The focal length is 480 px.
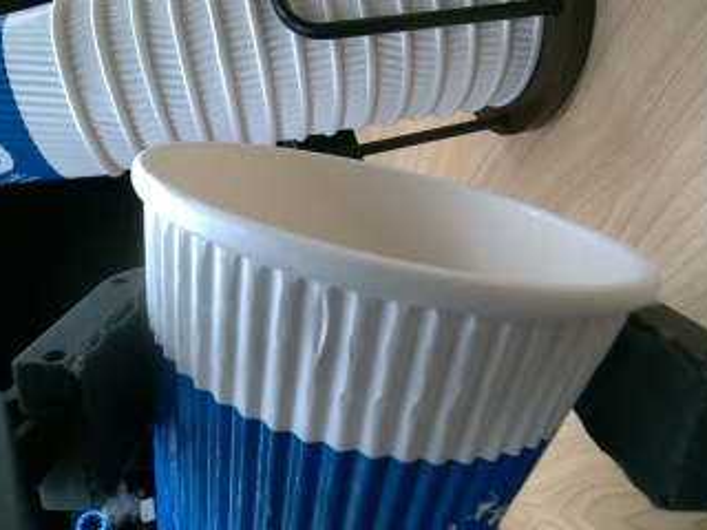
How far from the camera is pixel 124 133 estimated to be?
0.193 m

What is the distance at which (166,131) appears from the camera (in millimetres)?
197

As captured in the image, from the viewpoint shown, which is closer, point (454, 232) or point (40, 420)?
point (40, 420)

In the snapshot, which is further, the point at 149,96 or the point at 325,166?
the point at 149,96

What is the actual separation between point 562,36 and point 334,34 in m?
0.099

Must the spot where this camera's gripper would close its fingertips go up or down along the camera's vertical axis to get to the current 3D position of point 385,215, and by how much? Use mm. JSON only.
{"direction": "up", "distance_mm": 19}

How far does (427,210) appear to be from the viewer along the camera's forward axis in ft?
0.340

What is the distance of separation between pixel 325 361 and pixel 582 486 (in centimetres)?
29.2

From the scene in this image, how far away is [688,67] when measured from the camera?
0.172m

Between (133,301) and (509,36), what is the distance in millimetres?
204

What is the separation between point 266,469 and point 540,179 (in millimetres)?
243

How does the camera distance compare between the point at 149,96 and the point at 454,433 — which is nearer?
the point at 454,433

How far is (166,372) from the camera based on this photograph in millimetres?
65

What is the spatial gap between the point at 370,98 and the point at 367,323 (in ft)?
0.611

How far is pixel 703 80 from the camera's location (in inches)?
6.60

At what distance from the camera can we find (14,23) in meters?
0.178

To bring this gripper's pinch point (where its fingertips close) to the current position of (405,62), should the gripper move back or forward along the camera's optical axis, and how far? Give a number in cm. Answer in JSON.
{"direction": "forward", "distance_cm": 9.5}

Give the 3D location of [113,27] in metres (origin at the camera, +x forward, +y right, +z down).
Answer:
(0.180, -0.094, -0.093)

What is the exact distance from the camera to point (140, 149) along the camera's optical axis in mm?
201

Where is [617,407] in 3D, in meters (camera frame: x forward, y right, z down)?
(0.077, 0.041, 0.022)

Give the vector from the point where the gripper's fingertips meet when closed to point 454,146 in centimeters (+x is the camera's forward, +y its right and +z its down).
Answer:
(24.3, 7.2, -9.5)

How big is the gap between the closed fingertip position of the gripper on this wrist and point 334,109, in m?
0.130

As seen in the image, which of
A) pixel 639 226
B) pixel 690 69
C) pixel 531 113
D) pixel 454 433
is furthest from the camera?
pixel 531 113

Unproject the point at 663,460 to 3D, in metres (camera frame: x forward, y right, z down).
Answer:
(0.071, 0.044, 0.028)

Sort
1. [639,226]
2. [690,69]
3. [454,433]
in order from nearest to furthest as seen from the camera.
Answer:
[454,433] < [690,69] < [639,226]

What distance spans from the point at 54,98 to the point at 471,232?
0.171 metres

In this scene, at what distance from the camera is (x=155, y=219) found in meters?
0.056
